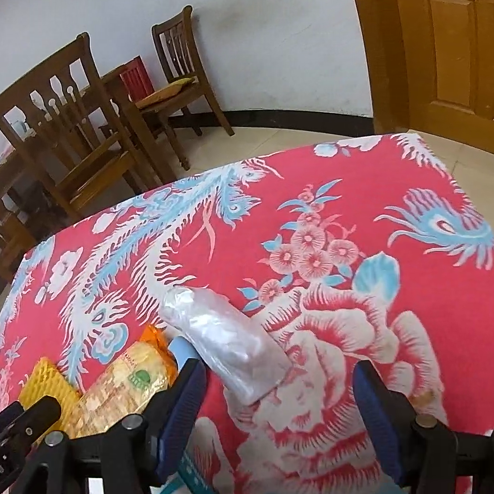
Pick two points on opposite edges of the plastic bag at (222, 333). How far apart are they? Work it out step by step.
Real size ~ 7.2 cm
Edge pixels: (179, 285), (272, 389)
Size in pixels = sqrt((272 - 179)**2 + (389 - 285)**2) = 140 px
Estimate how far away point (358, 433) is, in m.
0.117
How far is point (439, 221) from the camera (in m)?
0.173
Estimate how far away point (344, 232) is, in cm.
18.8
